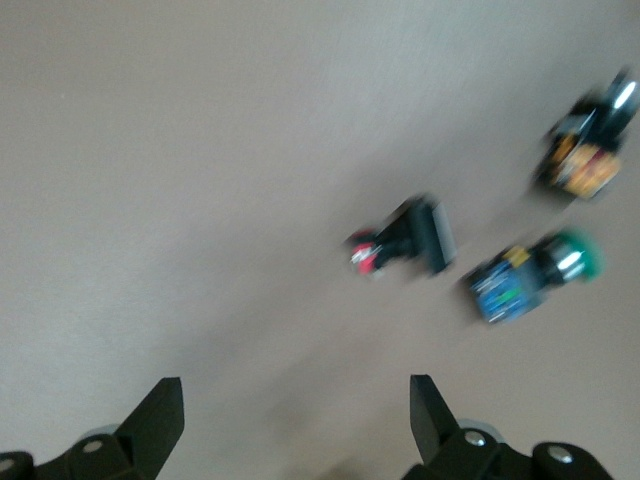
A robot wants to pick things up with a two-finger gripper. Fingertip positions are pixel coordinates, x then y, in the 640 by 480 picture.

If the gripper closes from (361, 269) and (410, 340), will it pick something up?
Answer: No

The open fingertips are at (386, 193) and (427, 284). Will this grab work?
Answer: Yes

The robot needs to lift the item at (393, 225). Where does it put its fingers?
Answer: [[375, 211], [425, 286]]

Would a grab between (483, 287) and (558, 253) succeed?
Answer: No

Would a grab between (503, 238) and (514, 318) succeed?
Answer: Yes

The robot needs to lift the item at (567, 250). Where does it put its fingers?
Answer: [[498, 233], [542, 304]]

